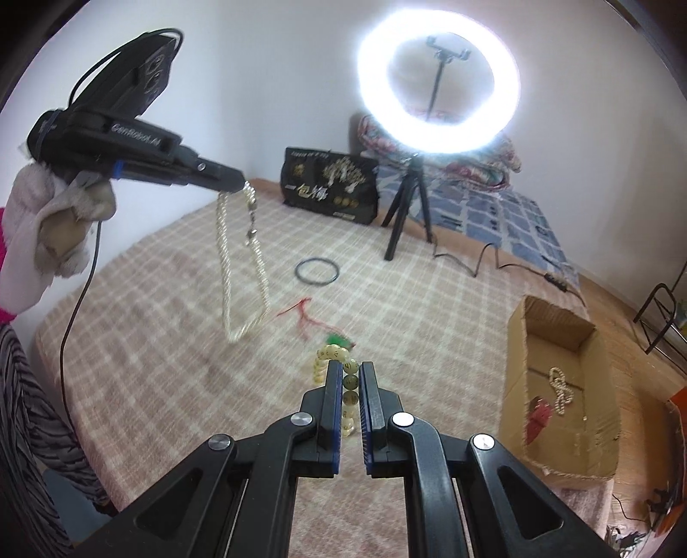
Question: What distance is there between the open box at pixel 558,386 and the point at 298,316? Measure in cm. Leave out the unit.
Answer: 38.2

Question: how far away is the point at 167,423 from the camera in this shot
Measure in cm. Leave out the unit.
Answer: 21.1

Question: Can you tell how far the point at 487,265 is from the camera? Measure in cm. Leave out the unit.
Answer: 49.4

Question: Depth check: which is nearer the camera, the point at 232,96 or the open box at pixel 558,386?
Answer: open box at pixel 558,386

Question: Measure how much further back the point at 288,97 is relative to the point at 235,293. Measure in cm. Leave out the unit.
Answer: 28.8

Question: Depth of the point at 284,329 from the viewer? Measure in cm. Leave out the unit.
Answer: 32.5

